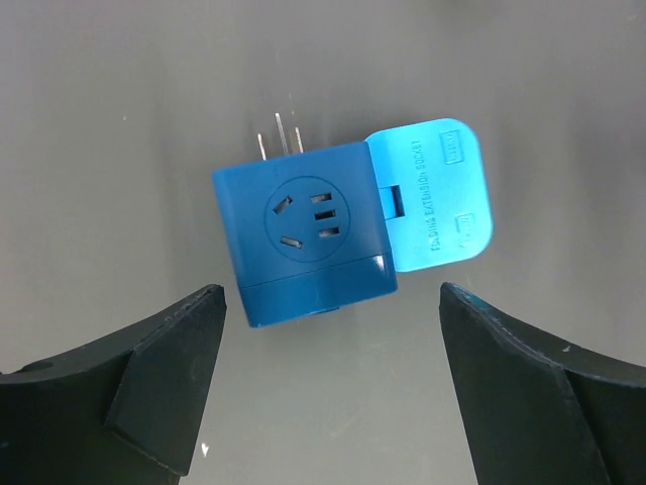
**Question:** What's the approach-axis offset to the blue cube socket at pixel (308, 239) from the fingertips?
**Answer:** 1.6 centimetres.

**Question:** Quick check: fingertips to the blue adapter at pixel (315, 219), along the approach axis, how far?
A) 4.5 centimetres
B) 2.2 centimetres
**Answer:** B

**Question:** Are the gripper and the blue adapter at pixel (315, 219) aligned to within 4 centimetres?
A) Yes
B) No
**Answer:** A

